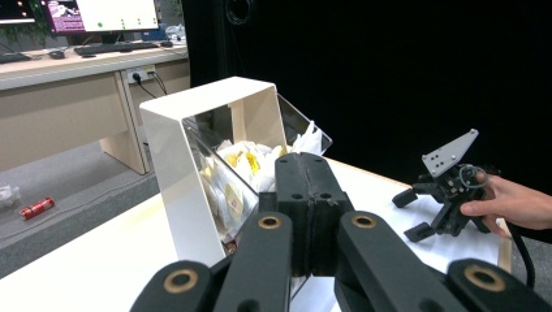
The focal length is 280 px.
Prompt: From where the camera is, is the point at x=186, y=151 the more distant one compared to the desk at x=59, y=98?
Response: Nope

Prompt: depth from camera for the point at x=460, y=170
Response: In camera coordinates, the point at x=460, y=170 has a depth of 39.8 centimetres.

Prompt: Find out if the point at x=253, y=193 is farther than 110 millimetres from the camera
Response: Yep

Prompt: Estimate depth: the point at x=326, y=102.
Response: The depth of the point at x=326, y=102 is 116.3 centimetres.

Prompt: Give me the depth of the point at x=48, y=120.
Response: Measured from the camera, the point at x=48, y=120 is 133.6 centimetres away.

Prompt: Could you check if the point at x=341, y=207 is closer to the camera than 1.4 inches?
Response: Nope

